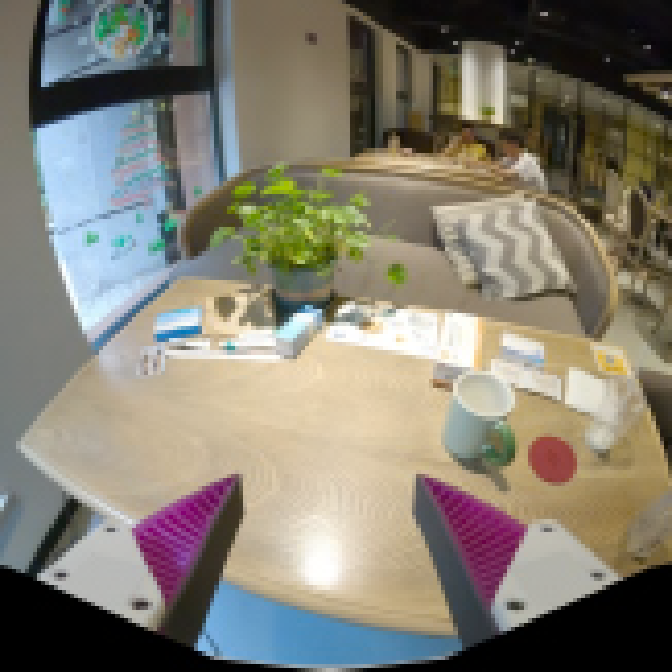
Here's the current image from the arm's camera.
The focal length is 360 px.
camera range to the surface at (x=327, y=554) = 1.2 ft
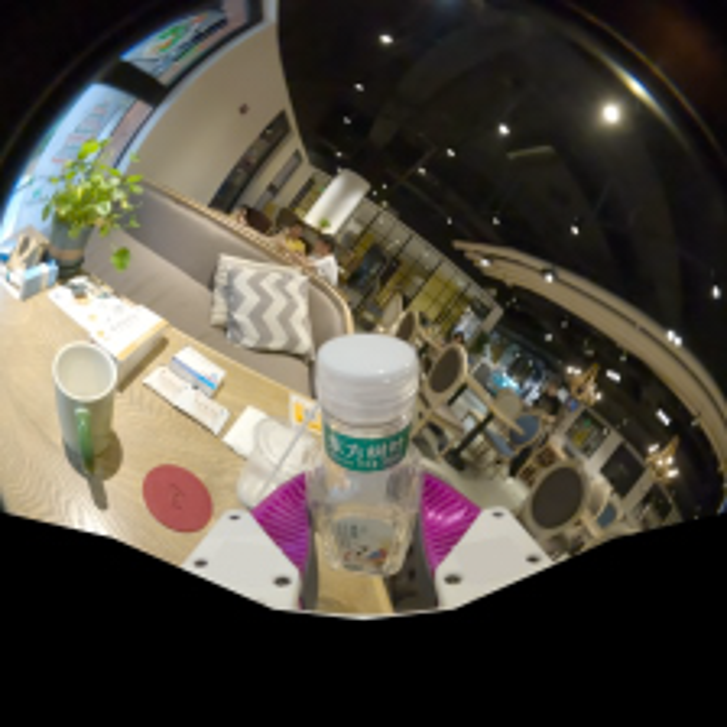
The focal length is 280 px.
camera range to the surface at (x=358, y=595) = 0.9 ft
